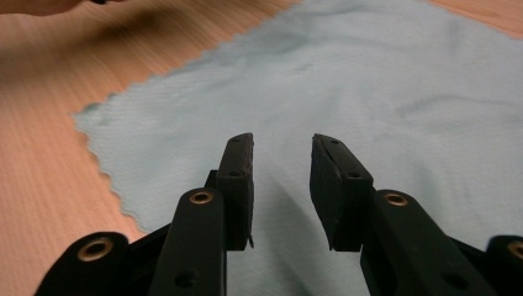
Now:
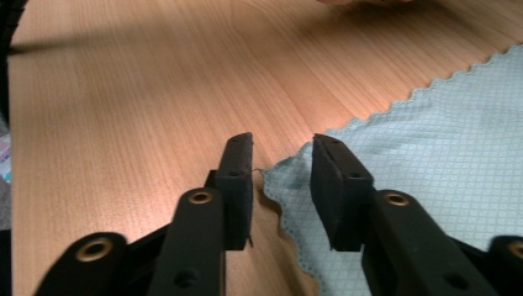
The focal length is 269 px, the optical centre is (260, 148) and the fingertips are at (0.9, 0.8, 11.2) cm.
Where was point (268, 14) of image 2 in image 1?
[111, 24]
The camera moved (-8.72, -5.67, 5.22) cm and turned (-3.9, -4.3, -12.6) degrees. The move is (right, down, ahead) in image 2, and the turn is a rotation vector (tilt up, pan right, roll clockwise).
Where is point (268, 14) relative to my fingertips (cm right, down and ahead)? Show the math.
Same point in image 1: (111, 24)
Lens distortion: small
Without the rotation = (111, 24) rotated by (3.9, 4.3, 12.6) degrees = (163, -22)
Disparity in x = 163 - 268 = -105 px
Pixels from centre = 163 - 260 = -97 px
Depth = (focal length * move right - pixels from centre * move ahead) / disparity = (269 * (-8.72) - (-97) * 5.22) / (-105) = (-2345.68 - (-506.34)) / (-105) = -1839.34 / (-105) = 17.5 cm
Right of the camera = (x - centre x) * depth / focal length = (268 - 260) * 17.5 / 269 = 0.5 cm
Down from the camera = (y - centre y) * depth / focal length = (14 - 148) * 17.5 / 269 = -8.7 cm
From the fingertips = (right, down, depth) - fingertips = (0.5, -8.7, 17.5) - (0.9, 0.8, 11.2) = (-0.4, -9.5, 6.3) cm
Between the fingers? no
